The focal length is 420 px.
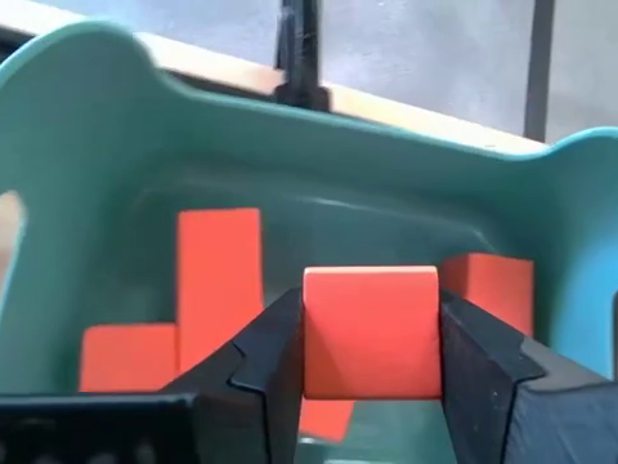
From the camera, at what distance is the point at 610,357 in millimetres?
145

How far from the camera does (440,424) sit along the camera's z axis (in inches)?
7.52

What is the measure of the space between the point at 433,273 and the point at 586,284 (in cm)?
10.6

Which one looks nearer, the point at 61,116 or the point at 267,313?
the point at 267,313

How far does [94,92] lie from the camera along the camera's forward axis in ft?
0.418

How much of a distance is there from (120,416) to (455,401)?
66mm

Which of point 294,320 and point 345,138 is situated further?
point 345,138

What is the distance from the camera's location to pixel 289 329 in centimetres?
8.1

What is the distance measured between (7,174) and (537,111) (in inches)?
57.68

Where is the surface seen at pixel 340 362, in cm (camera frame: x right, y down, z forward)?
(0.7, 2.8, 9.1)

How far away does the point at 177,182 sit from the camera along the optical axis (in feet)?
0.605

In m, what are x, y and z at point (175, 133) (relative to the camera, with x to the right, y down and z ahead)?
(-0.050, -0.037, 0.161)

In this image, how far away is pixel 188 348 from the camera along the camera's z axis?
0.473 feet

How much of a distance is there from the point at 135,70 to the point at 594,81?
1.653 meters

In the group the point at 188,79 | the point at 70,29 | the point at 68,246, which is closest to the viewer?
the point at 70,29

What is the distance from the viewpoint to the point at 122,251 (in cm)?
17.7

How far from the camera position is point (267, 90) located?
0.186 metres

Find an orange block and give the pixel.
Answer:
(368,361)
